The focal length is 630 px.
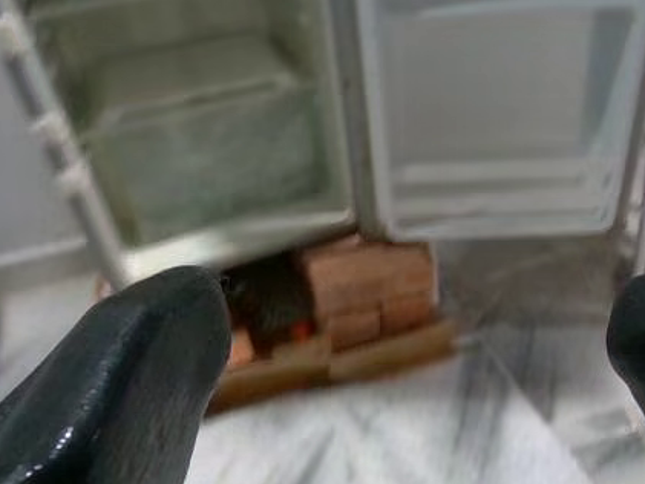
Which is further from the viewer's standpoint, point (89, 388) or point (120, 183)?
point (120, 183)

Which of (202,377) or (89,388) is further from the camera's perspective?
(202,377)

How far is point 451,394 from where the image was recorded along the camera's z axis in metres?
1.035

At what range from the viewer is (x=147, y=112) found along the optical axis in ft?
3.124

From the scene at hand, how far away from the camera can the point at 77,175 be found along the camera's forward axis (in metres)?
0.896

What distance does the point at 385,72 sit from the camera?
82.0 cm

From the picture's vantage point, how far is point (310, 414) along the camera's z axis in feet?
3.429

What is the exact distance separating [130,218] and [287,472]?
47.3cm

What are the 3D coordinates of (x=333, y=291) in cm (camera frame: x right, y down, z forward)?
(1.7, 8.1, 101.4)

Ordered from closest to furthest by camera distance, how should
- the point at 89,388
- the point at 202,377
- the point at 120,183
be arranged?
1. the point at 89,388
2. the point at 202,377
3. the point at 120,183

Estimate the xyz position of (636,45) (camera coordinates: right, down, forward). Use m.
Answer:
(0.406, -0.256, 0.781)

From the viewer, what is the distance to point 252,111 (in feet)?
3.301

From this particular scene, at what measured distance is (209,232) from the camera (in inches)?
42.48

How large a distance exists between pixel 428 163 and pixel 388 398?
16.22 inches

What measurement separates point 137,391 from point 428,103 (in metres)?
0.815

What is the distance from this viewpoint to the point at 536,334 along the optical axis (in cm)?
111.4

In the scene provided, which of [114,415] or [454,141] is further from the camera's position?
[454,141]

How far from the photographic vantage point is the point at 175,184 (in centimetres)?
103.1

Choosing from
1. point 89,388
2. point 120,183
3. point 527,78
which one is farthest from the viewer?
point 120,183

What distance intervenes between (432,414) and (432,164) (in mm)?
413

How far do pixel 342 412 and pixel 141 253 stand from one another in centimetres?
42.3

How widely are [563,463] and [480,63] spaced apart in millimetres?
599

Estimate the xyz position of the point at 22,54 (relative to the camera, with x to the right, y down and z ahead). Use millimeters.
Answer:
(-365, -229, 807)
